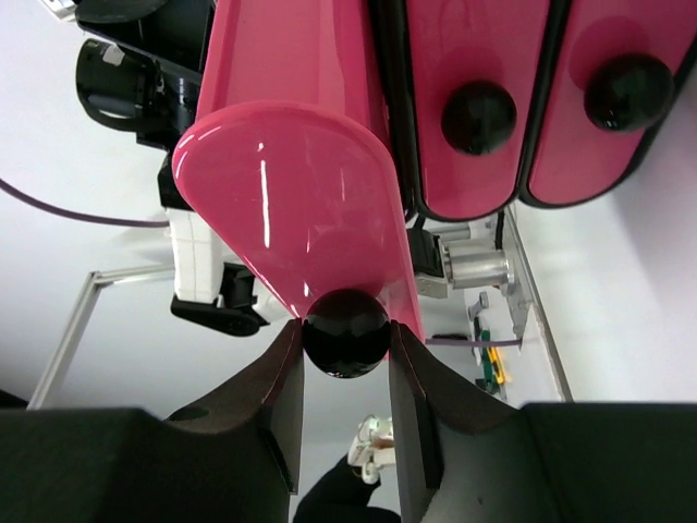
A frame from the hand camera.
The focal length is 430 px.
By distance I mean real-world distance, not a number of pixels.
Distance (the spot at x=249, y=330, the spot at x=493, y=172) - 48.7 centimeters
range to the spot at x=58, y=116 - 79.1 centimeters
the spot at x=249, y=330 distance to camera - 62.1 centimeters
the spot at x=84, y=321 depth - 98.6 centimeters
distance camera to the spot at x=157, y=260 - 113.4 centimeters
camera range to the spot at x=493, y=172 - 21.1 centimeters
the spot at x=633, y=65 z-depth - 15.2 centimeters
